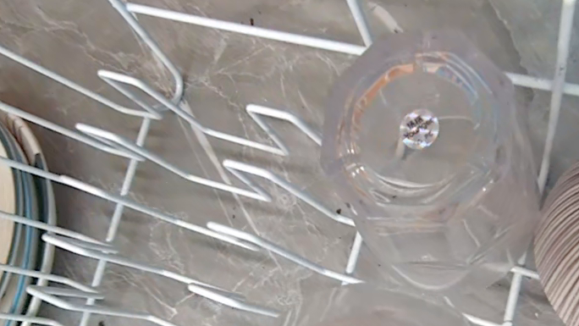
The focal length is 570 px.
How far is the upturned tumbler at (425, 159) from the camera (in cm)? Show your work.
Actual size ≈ 6.5 cm
Edge pixels: (331, 186), (523, 132)
Size in the image = √((523 − 331)² + (186 − 132)²) = 199 px
Distance from the camera = focal length × actual size / size in the image = 570 × 6.5 / 199 = 18.6 cm
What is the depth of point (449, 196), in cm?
18.6
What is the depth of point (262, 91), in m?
0.343
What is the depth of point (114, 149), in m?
0.338
